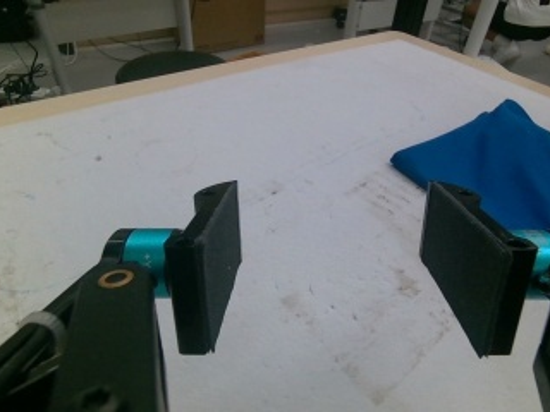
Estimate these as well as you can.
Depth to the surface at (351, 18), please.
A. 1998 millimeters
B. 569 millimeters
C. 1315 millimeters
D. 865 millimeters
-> A. 1998 millimeters
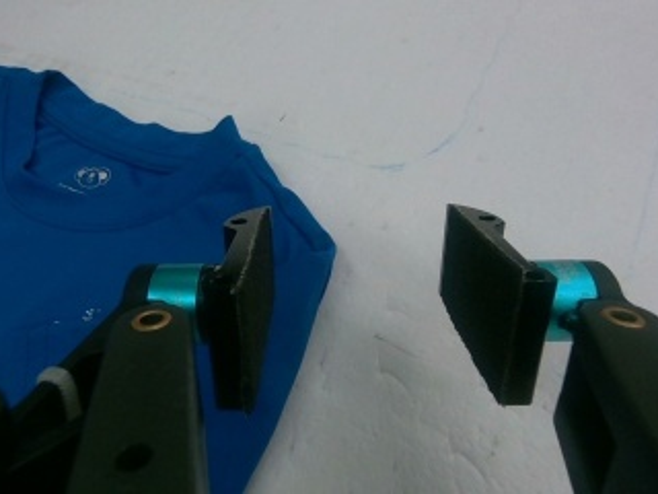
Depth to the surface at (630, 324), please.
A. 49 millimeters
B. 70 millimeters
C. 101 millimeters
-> B. 70 millimeters
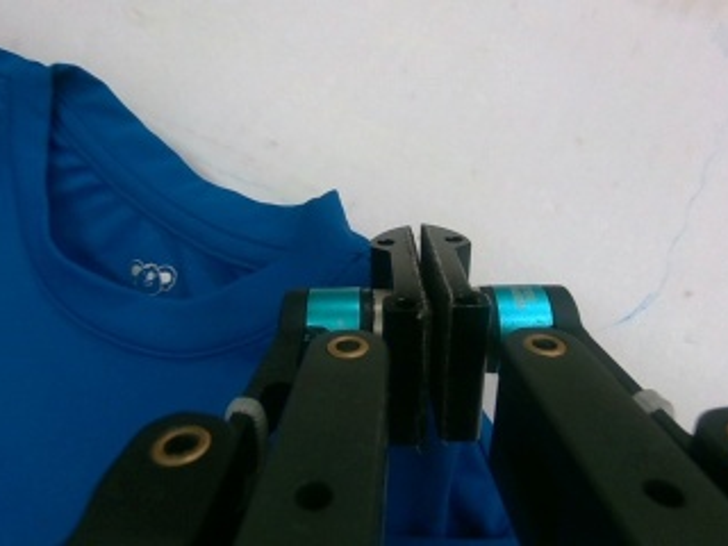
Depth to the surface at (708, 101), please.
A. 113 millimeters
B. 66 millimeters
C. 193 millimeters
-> C. 193 millimeters
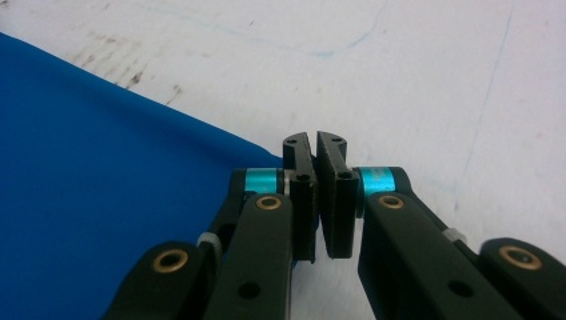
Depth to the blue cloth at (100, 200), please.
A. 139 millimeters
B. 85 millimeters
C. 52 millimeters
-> A. 139 millimeters
